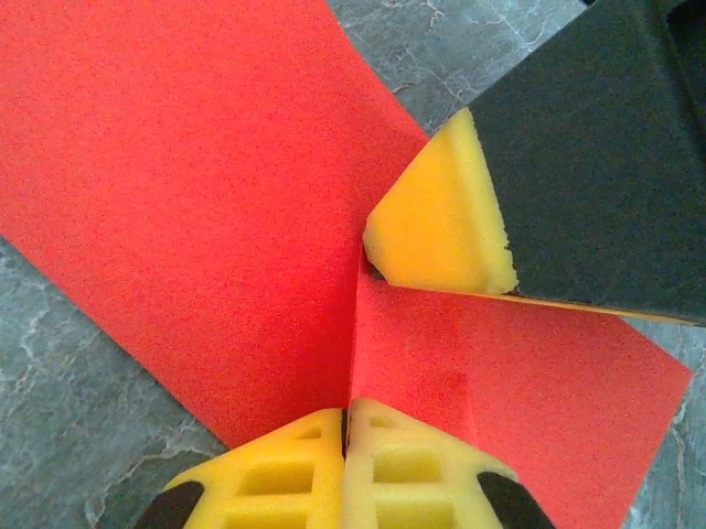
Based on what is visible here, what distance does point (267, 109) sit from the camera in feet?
0.35

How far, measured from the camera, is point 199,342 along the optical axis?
0.288 feet

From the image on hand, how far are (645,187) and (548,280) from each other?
0.02m

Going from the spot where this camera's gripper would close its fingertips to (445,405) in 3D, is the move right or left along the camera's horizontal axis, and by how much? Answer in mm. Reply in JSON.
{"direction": "right", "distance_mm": 23}

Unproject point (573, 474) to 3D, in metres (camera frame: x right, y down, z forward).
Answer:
(0.063, 0.059, 0.120)

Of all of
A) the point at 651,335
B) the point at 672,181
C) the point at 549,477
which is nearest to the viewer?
the point at 672,181

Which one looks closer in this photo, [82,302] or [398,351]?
[82,302]

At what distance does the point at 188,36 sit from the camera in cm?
10.2

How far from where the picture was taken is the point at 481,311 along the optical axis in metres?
0.12

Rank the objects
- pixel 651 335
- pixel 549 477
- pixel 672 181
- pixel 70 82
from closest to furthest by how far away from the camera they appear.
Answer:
pixel 672 181 < pixel 70 82 < pixel 549 477 < pixel 651 335

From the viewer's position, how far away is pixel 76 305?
0.264 feet

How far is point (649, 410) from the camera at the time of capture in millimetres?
140

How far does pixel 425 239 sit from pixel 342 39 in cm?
7.0

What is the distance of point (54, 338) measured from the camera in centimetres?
7.8

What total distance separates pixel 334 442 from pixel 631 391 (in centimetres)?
11.3

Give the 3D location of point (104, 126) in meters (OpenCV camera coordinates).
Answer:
(-0.051, -0.029, 0.089)

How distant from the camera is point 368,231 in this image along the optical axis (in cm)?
10.2

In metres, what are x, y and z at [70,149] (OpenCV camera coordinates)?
(-0.055, -0.023, 0.086)

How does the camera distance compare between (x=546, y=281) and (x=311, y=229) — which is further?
(x=311, y=229)

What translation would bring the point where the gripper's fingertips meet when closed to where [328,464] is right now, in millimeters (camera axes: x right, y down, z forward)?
(-4, -4, -26)

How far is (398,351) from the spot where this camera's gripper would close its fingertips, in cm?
2.1

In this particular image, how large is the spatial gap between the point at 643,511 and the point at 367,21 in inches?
6.61

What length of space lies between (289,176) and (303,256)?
20mm

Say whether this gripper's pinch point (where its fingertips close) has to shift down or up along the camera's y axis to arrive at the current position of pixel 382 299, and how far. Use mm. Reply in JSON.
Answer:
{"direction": "up", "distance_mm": 26}

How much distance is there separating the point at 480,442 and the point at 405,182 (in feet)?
0.23

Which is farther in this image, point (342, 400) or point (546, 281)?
point (342, 400)

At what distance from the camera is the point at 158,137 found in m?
0.09
